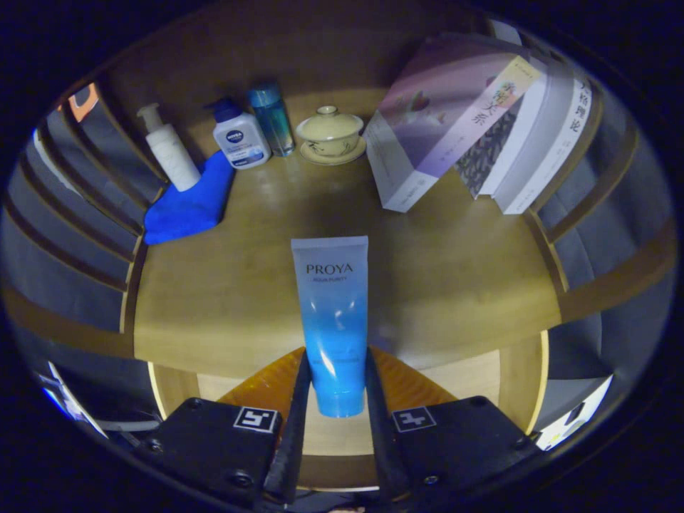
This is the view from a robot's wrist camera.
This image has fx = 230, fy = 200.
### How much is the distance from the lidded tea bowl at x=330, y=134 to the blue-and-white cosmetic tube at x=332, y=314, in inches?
Approx. 9.1 in

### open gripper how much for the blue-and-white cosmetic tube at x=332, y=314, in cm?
Approx. 3.3 cm

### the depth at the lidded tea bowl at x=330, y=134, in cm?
Approx. 22.9 cm

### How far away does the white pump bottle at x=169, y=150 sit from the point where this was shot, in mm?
Approx. 215 mm

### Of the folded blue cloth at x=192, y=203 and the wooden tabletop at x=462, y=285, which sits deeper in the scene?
The folded blue cloth

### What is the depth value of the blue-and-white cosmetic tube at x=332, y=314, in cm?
Approx. 11.0 cm

